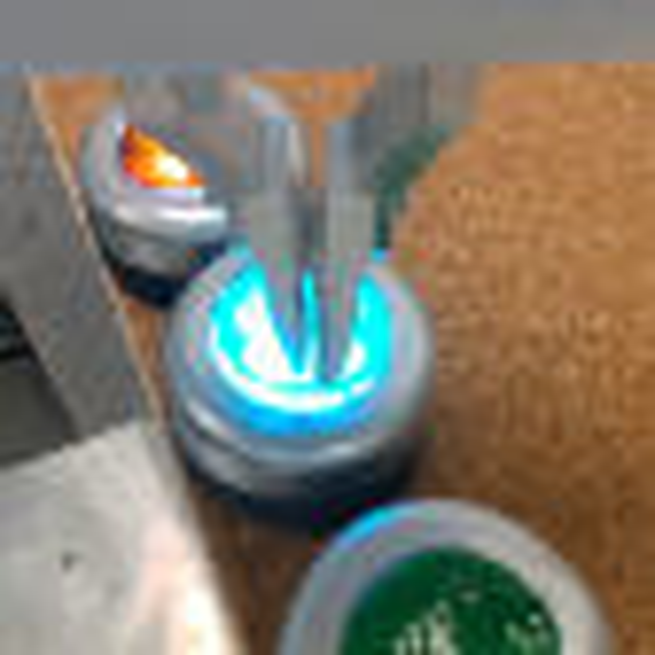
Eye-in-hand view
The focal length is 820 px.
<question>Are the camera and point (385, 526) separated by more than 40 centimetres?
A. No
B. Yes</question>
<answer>A</answer>
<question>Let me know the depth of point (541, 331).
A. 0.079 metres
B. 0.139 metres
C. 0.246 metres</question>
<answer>C</answer>
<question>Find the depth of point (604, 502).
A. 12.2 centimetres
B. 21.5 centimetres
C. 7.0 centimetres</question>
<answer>B</answer>
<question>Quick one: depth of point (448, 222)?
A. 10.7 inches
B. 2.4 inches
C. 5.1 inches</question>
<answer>A</answer>
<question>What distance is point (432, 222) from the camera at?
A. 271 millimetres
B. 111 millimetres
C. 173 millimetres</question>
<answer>A</answer>
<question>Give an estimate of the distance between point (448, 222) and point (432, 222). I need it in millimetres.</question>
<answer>5 millimetres</answer>
